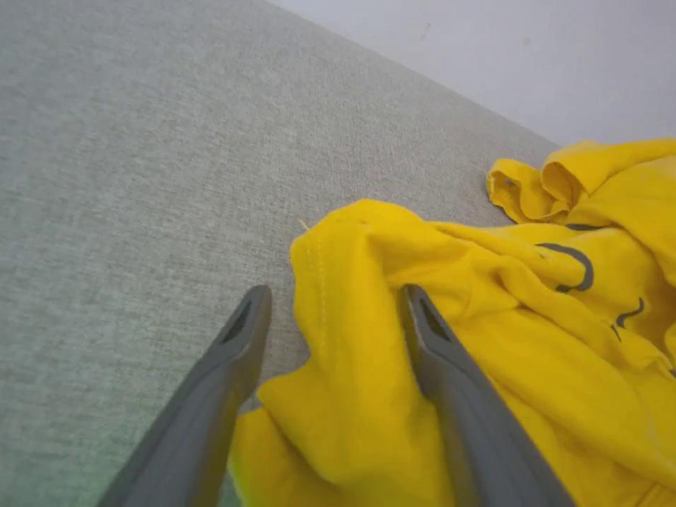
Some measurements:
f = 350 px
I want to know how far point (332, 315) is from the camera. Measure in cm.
Looks like 9.1 cm.

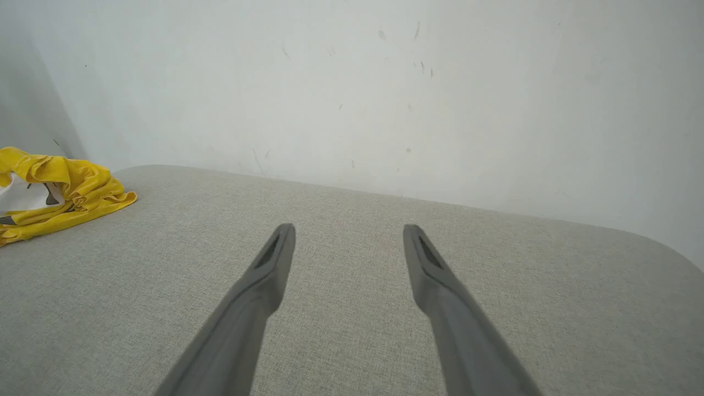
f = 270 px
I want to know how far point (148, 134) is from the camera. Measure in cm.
Looks like 77.5 cm.

